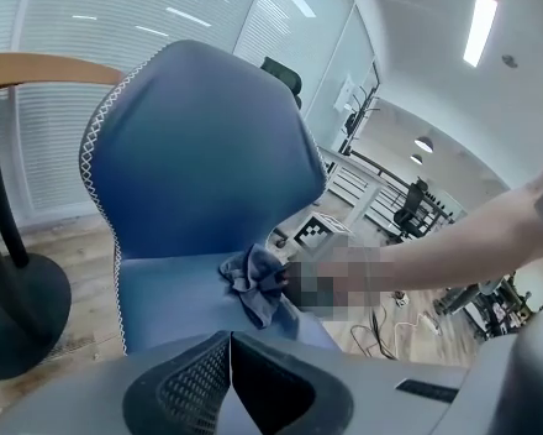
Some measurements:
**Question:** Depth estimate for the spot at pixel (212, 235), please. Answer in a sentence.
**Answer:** Seen from the camera, the spot at pixel (212, 235) lies at a depth of 36.2 centimetres.

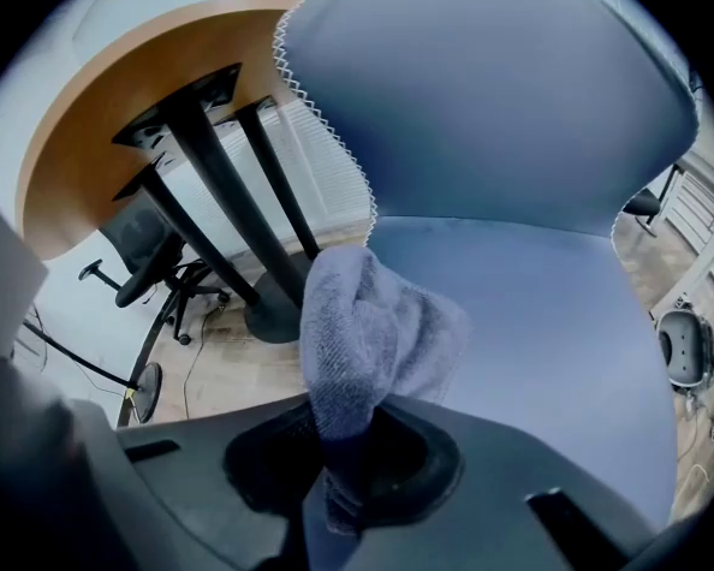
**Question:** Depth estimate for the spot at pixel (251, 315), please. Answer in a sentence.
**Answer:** Seen from the camera, the spot at pixel (251, 315) lies at a depth of 79.3 centimetres.

